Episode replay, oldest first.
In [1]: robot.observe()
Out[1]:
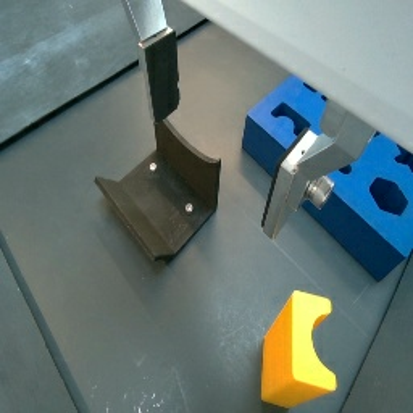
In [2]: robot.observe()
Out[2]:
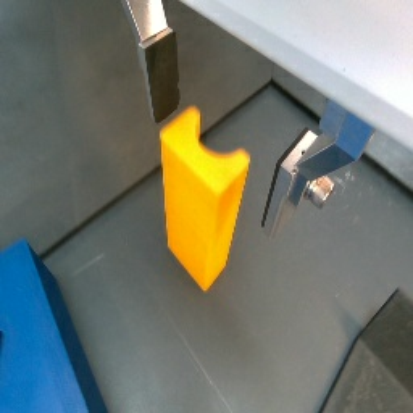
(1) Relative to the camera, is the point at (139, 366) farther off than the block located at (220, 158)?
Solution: yes
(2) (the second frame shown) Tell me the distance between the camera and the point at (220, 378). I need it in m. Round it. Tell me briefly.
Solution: Roughly 0.18 meters.
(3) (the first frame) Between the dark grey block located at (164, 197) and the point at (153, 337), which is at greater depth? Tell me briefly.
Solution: The dark grey block located at (164, 197) is deeper.
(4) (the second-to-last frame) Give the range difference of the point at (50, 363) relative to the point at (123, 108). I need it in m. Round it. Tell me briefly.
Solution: About -0.19 meters.
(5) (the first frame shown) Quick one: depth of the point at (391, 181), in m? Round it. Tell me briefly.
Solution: The camera is 0.31 meters from the point at (391, 181).
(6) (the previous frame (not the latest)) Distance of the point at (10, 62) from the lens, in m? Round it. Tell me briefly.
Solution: Estimated at 0.39 meters.
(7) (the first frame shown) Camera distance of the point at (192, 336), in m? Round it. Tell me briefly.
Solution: Roughly 0.27 meters.
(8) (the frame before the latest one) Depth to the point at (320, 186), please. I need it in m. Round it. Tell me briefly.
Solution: Close to 0.11 meters.
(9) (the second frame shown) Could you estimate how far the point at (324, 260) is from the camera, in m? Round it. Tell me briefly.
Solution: Depth: 0.23 meters.
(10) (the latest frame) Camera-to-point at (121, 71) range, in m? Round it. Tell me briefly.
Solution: Close to 0.23 meters.
